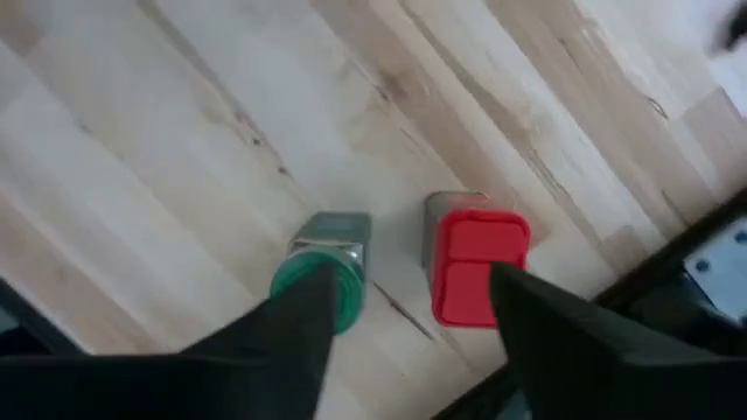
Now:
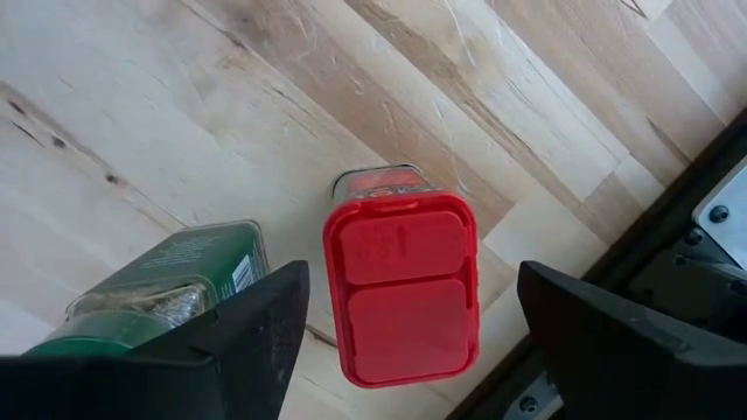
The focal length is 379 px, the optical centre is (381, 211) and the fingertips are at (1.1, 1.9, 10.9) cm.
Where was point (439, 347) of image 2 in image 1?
[491, 307]
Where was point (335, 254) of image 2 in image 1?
[446, 239]
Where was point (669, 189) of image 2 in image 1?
[671, 243]
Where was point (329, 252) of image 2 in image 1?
[443, 237]
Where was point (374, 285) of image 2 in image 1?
[465, 261]
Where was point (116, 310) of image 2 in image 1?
[324, 246]
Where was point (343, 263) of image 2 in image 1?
[449, 245]
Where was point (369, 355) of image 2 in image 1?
[452, 304]
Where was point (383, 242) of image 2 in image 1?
[476, 236]
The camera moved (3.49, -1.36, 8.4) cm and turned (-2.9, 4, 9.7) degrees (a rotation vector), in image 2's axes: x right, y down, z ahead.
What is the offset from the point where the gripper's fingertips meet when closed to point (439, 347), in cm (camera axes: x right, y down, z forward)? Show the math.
In image 1: (491, 307)
Lens distortion: small
Without the rotation = (491, 307) rotated by (2.9, -4, -9.7) degrees = (474, 268)
Disparity in y = 268 - 347 = -79 px
Pixels from centre = 268 - 211 = 57 px
Depth = (focal length * move down - pixels from centre * move ahead) / disparity = (379 * (-1.36) - 57 * 8.4) / (-79) = (-515.44 - 478.8) / (-79) = -994.24 / (-79) = 12.6 cm
Right of the camera = (x - centre x) * depth / focal length = (439 - 381) * 12.6 / 379 = 1.9 cm
Down from the camera = (y - centre y) * depth / focal length = (347 - 211) * 12.6 / 379 = 4.5 cm
Offset = (right, down, depth) - fingertips = (1.9, 4.5, 12.6) - (1.1, 1.9, 10.9) = (0.8, 2.6, 1.7) cm
Would closing now pinch that exact spot? no
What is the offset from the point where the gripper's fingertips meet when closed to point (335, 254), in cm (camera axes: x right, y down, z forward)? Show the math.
In image 1: (446, 239)
Lens distortion: small
Without the rotation = (446, 239) rotated by (2.9, -4, -9.7) degrees = (421, 211)
Disparity in x = 421 - 335 = 86 px
Pixels from centre = 421 - 381 = 40 px
Depth = (focal length * move right - pixels from centre * move ahead) / disparity = (379 * 3.49 - 40 * 8.4) / 86 = (1322.71 - 336) / 86 = 986.71 / 86 = 11.5 cm
Right of the camera = (x - centre x) * depth / focal length = (335 - 381) * 11.5 / 379 = -1.4 cm
Down from the camera = (y - centre y) * depth / focal length = (254 - 211) * 11.5 / 379 = 1.3 cm
Offset = (right, down, depth) - fingertips = (-1.4, 1.3, 11.5) - (1.1, 1.9, 10.9) = (-2.5, -0.6, 0.6) cm
Would closing now pinch that exact spot? maybe
